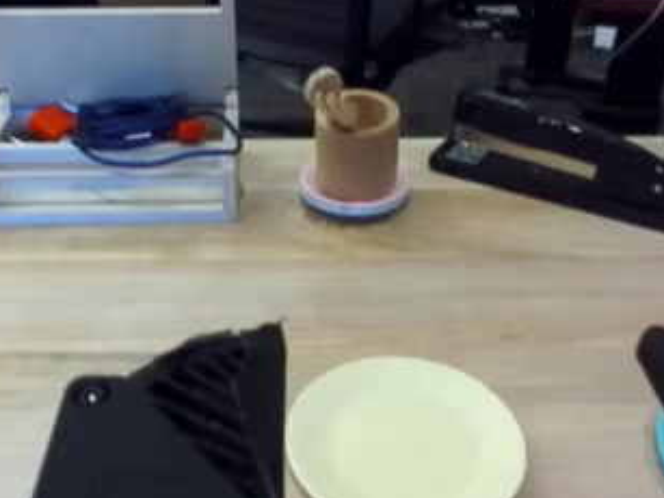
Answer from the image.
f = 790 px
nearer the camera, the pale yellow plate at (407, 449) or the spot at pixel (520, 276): the pale yellow plate at (407, 449)
